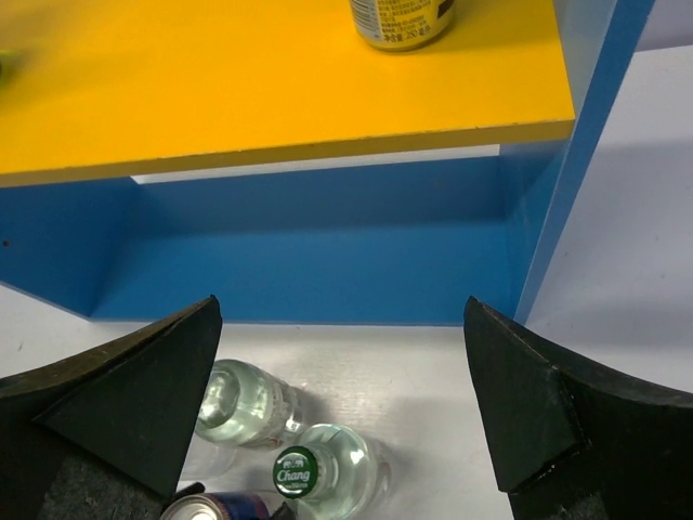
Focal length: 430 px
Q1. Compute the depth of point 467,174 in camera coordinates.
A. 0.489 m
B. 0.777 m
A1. A

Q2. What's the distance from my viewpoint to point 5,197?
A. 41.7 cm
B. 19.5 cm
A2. A

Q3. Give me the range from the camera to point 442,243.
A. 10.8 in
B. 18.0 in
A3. B

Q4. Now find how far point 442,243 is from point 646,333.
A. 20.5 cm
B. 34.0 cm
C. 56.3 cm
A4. A

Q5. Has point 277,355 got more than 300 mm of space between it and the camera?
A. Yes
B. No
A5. A

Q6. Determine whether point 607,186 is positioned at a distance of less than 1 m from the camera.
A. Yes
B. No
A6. A

